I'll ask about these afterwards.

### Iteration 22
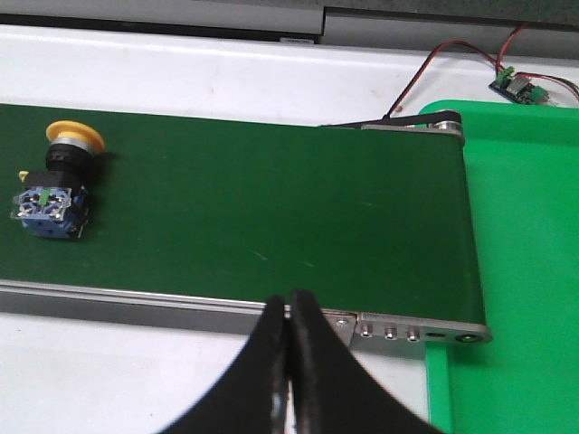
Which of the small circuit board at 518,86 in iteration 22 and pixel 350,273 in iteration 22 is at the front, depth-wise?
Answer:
Pixel 350,273 in iteration 22.
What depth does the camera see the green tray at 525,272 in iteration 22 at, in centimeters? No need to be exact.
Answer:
It's 35 centimeters away.

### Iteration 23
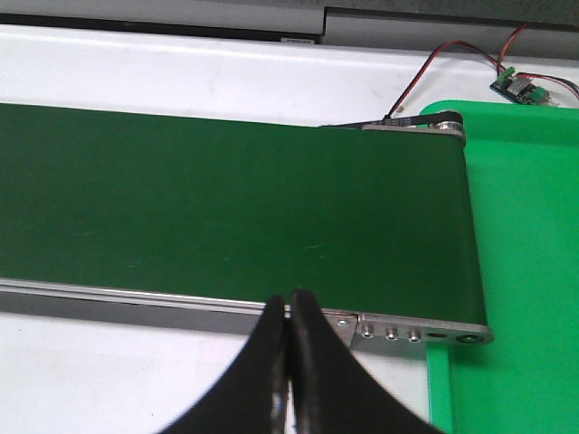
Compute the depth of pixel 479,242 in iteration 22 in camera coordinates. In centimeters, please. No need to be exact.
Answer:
37 centimeters or so.
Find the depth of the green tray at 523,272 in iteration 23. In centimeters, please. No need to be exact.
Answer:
Roughly 35 centimeters.
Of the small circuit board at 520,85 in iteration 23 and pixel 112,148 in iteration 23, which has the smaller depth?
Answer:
Pixel 112,148 in iteration 23 is closer to the camera.
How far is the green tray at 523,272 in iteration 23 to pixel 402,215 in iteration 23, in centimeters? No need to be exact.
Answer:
Estimated: 12 centimeters.
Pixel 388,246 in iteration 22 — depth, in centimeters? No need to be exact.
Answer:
It's about 29 centimeters away.
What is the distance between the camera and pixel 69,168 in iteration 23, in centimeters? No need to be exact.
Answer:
About 33 centimeters from the camera.
